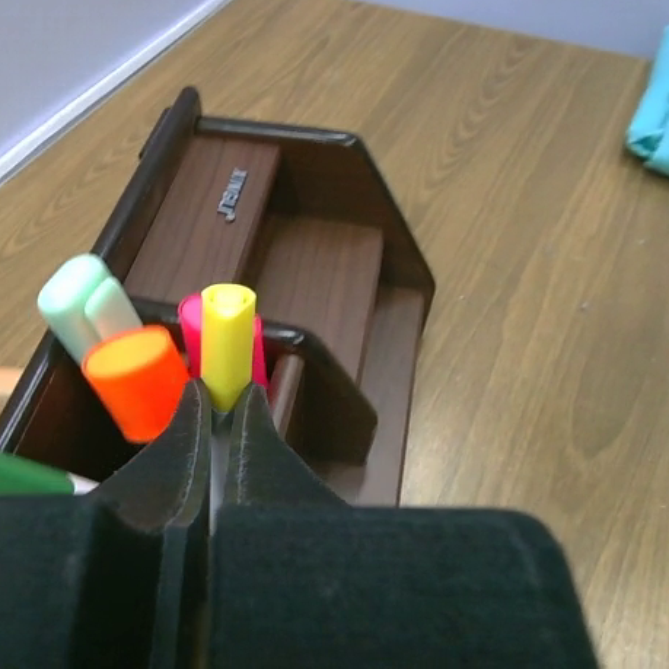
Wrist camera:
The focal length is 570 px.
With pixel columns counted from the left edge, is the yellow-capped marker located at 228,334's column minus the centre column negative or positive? negative
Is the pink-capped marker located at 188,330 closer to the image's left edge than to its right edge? yes
